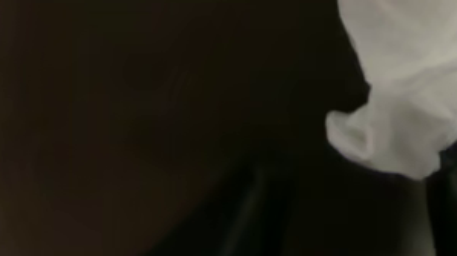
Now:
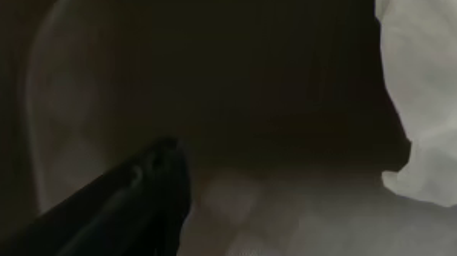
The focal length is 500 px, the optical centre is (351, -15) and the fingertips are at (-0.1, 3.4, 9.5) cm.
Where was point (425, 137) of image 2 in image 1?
[392, 78]
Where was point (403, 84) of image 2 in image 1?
[363, 9]
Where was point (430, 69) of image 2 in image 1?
out of view
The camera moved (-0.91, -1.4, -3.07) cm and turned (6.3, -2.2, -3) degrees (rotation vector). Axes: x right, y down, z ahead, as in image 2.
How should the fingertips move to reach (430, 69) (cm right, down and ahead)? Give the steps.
In image 1: out of view, so can't triangulate
Depth ≈ 10.5 cm
Right of the camera = (x - centre x) * depth / focal length = (430 - 351) * 10.5 / 500 = 1.7 cm
Down from the camera = (y - centre y) * depth / focal length = (69 - (-15)) * 10.5 / 500 = 1.8 cm
Offset = (right, down, depth) - fingertips = (1.7, 1.8, 10.5) - (-0.1, 3.4, 9.5) = (1.8, -1.6, 1.0) cm
Between the fingers? no
